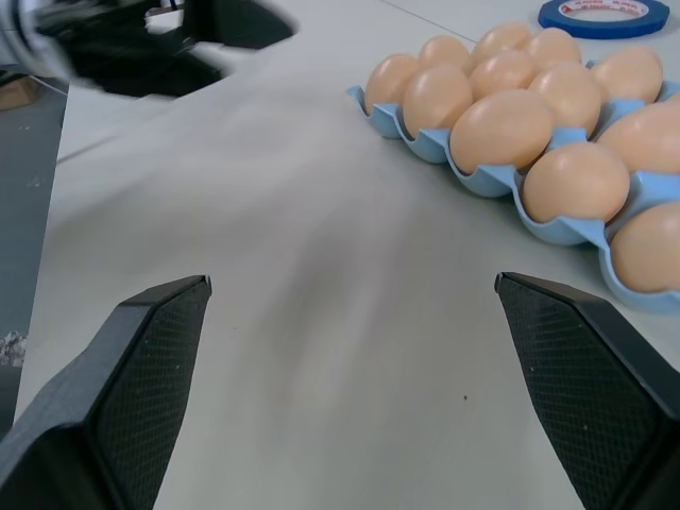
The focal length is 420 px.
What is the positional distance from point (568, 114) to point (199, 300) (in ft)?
0.714

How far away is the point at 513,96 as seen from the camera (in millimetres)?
207

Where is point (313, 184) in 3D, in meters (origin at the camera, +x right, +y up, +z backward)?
(-0.013, 0.046, -0.276)

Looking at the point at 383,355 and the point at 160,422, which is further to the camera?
the point at 383,355

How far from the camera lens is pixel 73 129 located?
0.393m

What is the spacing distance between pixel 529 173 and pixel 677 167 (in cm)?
6.7

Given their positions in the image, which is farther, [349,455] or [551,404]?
[349,455]

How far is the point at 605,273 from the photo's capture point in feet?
0.574

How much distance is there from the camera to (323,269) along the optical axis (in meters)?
0.219

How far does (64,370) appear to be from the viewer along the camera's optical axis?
0.063 meters

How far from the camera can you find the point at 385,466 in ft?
0.472

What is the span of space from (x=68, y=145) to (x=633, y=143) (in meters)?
0.419

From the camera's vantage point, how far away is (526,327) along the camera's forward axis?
0.298 ft

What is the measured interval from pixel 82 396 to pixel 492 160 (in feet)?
0.651

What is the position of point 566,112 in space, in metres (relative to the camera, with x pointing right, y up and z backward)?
(0.124, 0.076, -0.222)

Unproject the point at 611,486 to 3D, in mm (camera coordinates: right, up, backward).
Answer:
(42, -35, -63)

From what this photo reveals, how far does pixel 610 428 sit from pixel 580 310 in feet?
0.063

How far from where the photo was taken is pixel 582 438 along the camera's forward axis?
2.74 inches

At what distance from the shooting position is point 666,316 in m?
0.177

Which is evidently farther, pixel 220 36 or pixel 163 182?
pixel 163 182

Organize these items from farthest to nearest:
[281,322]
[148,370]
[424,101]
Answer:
[424,101] → [281,322] → [148,370]

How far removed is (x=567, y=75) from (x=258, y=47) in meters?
0.174

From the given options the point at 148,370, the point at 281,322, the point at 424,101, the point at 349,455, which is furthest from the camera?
the point at 424,101
